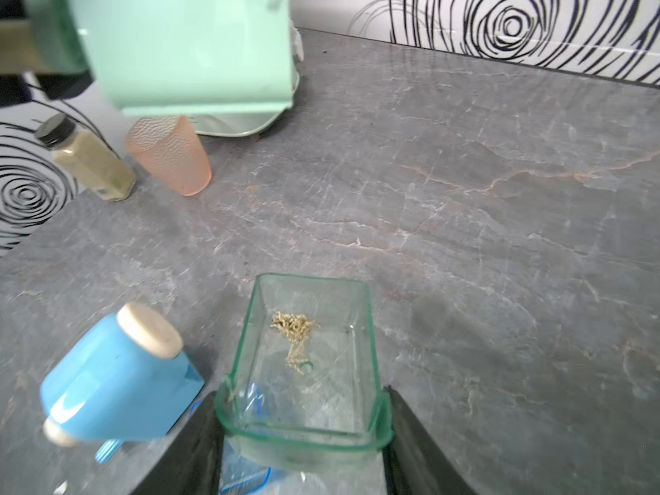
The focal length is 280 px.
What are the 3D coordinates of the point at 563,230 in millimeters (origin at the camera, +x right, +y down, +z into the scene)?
(172, -12, 224)

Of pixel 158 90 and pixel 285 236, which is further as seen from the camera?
pixel 285 236

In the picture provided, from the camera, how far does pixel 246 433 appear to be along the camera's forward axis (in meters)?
0.076

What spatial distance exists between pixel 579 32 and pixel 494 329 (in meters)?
0.314

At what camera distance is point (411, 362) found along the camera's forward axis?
7.80 inches

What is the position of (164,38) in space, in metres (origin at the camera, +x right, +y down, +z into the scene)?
(-0.039, -0.046, 0.062)

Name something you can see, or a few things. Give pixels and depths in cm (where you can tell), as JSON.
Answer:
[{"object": "clear green tray", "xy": [305, 355]}, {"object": "bottle", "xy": [89, 159], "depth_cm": 31.6}, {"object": "pink cup", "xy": [170, 155], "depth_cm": 28.3}]

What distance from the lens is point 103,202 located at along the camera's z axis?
37.5cm

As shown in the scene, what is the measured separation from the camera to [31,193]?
412mm

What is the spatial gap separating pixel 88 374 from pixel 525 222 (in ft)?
1.041

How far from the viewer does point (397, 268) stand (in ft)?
0.769

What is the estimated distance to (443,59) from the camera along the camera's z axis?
360 mm

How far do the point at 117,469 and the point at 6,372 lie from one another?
198 millimetres

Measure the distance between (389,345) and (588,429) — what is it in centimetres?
10.9

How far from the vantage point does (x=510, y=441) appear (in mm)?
169

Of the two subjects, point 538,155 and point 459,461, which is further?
point 538,155

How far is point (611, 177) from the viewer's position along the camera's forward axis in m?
0.237

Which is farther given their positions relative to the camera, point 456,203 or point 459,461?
point 456,203
